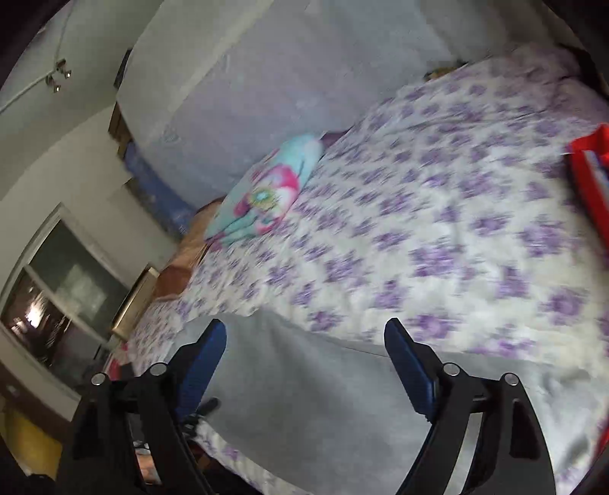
At what distance from the camera does the white bedspread located at (438, 229) appear? About 303 mm.
what depth is the spot at pixel (344, 318) at About 312 mm.
How far does the white bedspread located at (438, 229) sit from the spot at pixel (260, 329)? About 312 mm.
Guess how far the spot at pixel (344, 177) is from the lens. About 620 mm.
